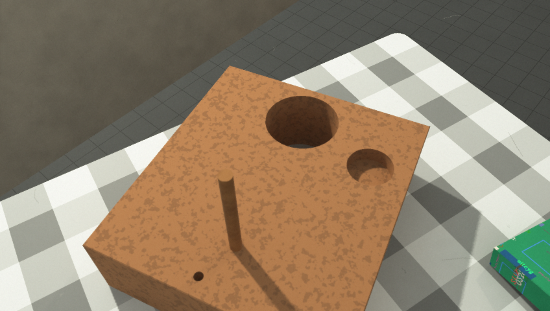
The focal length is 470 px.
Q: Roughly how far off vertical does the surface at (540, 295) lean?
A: 0°
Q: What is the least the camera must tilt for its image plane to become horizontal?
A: 40°
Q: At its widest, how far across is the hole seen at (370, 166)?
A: 3 centimetres
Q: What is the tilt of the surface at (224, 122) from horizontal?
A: 0°
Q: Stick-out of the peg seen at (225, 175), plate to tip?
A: 6 centimetres
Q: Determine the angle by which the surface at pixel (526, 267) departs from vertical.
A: 77°
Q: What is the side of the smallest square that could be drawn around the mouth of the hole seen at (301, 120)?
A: 5 centimetres
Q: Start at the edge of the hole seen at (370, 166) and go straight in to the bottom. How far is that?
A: 1 centimetre
